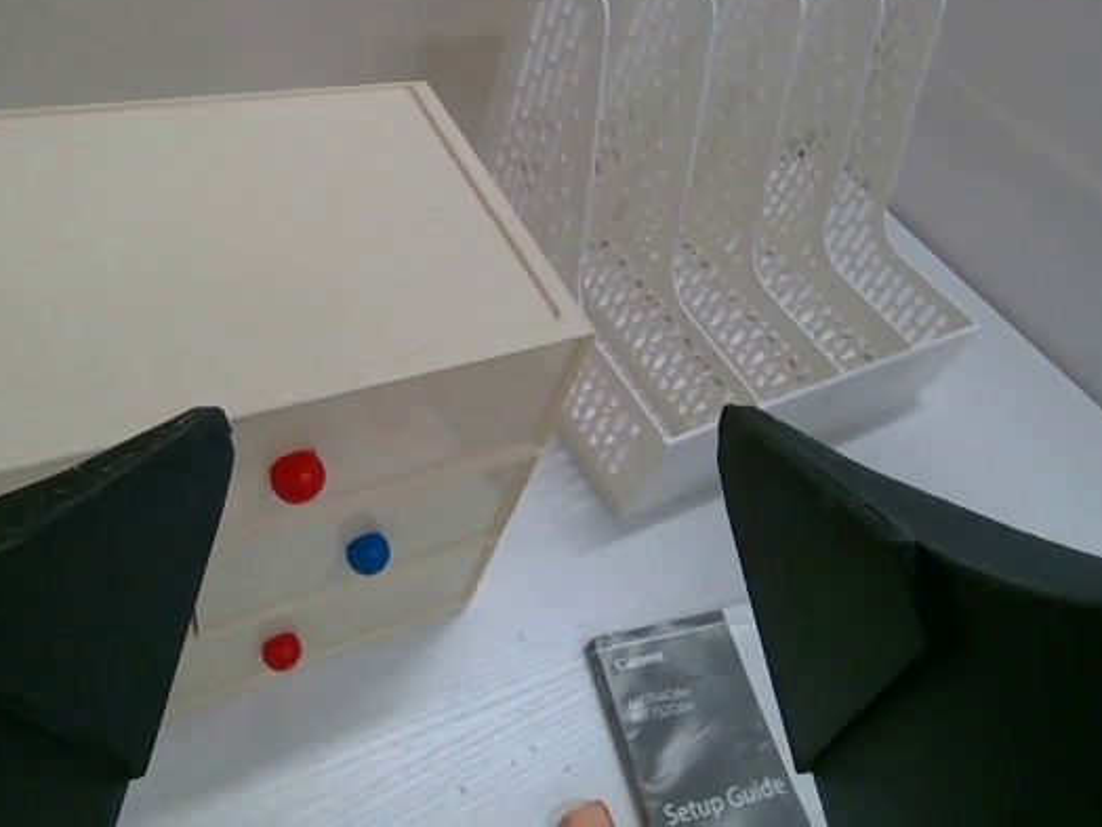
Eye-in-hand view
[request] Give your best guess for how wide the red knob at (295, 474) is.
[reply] 18 mm
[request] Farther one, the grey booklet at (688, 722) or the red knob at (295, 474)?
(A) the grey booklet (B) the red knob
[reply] A
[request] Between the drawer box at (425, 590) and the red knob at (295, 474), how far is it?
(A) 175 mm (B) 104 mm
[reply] A
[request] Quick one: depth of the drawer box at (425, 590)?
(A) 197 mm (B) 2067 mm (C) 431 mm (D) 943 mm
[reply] C
